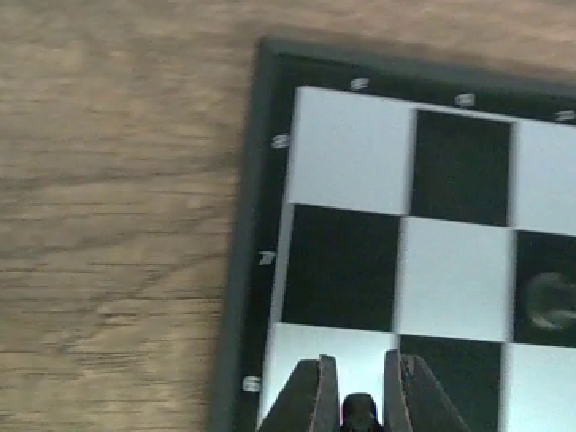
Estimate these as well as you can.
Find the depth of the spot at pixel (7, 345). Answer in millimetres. 176 mm.
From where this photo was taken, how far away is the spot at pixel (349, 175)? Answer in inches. 6.7 in.
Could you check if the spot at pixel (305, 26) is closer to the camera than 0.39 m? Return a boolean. True
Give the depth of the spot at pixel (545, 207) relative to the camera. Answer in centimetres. 17.4 cm.
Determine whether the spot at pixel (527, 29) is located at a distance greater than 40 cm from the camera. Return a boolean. False
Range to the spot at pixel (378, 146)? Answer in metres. 0.173 m.
